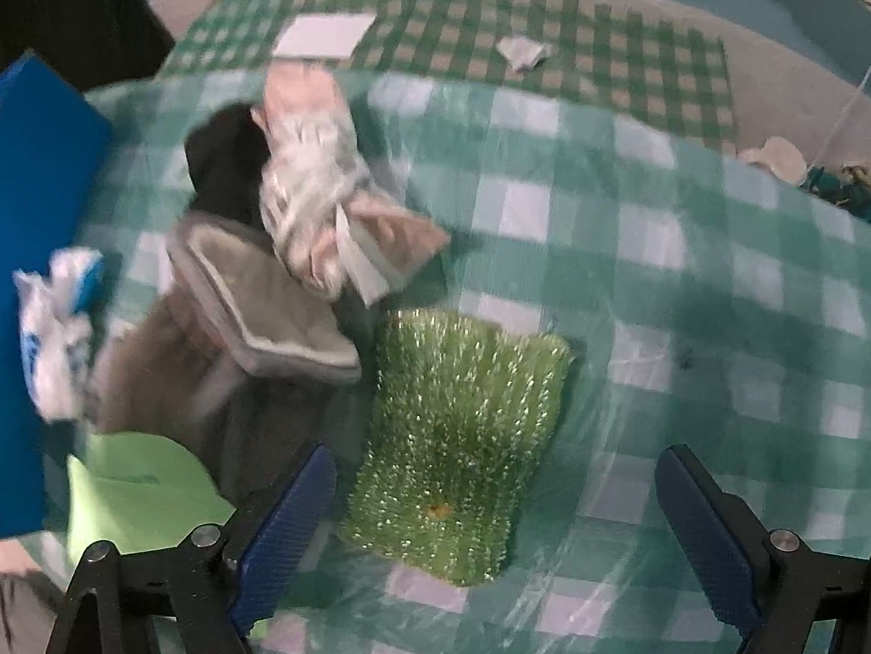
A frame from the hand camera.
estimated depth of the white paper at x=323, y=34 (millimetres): 623
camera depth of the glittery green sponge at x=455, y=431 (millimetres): 177
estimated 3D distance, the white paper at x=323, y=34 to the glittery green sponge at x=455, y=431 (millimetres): 806
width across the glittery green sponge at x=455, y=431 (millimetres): 74
